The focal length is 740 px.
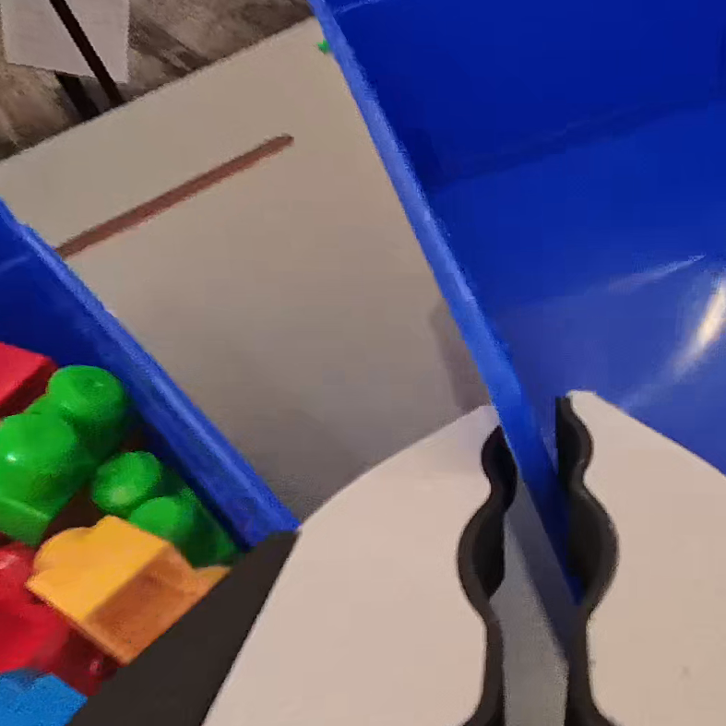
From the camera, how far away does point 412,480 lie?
0.10m

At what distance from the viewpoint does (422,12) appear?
327mm

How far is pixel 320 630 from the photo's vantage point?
0.264ft

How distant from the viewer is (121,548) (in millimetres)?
246

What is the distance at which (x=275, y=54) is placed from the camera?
0.67m

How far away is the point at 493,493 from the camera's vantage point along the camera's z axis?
0.322 ft

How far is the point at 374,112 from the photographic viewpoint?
7.69 inches
